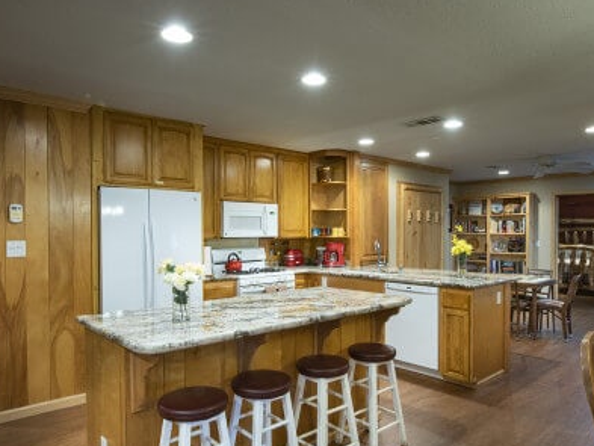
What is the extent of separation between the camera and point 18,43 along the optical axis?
8.31 feet

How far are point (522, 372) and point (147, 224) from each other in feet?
12.0

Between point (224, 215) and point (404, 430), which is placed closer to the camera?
point (404, 430)

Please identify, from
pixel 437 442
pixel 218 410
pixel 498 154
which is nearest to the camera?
pixel 218 410

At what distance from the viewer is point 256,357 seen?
8.12ft

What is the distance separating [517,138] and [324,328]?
3587mm

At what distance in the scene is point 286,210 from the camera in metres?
5.75

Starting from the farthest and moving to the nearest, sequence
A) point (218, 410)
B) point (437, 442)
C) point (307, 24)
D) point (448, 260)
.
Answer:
point (448, 260) > point (437, 442) > point (307, 24) > point (218, 410)

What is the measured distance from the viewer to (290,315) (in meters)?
2.37

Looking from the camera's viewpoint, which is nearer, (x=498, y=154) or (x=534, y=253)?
(x=498, y=154)

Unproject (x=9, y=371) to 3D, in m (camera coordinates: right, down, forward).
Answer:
(-2.07, 1.08, 3.32)

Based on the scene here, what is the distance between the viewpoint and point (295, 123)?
436cm

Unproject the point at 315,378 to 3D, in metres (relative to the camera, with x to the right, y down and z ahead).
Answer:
(0.10, 0.81, 2.35)

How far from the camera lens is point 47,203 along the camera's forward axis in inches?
139

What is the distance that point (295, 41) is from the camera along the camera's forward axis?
251 centimetres

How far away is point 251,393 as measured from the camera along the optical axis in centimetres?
205

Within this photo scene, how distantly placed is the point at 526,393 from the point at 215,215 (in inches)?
136

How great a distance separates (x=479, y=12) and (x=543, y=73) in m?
1.07

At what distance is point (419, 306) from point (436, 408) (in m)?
1.02

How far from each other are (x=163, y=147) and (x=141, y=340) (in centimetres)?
267

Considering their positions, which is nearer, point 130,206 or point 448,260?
point 130,206

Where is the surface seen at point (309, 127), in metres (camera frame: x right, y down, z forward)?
(0.12, -0.93, 4.56)

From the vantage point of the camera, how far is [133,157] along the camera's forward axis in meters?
3.99
